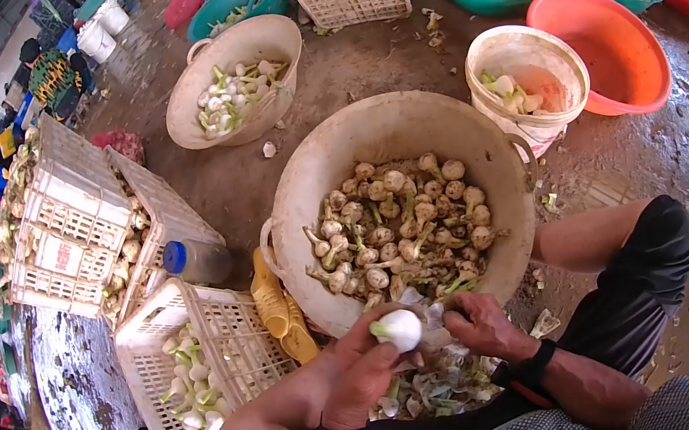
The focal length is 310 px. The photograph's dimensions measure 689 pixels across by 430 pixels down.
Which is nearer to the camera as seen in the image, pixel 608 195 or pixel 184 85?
pixel 608 195

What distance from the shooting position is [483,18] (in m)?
0.81

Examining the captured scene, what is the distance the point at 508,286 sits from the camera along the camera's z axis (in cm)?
47.1

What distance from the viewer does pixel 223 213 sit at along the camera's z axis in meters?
0.92

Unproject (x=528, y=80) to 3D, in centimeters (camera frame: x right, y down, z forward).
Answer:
(48.1, -35.8, 65.1)

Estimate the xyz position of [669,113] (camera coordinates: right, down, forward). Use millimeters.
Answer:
(1070, -323, 535)

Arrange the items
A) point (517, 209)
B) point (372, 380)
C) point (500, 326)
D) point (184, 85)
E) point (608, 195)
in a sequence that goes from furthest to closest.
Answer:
point (184, 85) → point (608, 195) → point (517, 209) → point (500, 326) → point (372, 380)

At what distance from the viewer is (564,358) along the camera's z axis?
10.86 inches

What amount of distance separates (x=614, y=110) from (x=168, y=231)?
1.20m

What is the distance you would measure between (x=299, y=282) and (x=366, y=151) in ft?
1.21

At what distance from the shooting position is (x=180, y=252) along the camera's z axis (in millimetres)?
620

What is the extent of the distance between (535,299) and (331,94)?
2.678 feet

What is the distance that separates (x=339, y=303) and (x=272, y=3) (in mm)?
1137

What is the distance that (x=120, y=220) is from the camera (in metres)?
0.59

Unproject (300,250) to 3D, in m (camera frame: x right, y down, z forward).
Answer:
(-0.098, 0.077, 0.667)

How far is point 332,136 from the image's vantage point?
690mm

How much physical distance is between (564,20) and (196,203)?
142.2 cm

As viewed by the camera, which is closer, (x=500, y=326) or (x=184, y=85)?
(x=500, y=326)

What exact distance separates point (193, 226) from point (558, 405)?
0.88 meters

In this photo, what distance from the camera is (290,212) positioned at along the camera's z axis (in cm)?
67.3

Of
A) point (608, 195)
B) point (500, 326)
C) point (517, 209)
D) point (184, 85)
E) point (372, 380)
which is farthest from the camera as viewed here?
point (184, 85)

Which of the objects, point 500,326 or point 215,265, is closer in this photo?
point 500,326

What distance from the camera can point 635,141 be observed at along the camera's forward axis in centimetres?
57.0
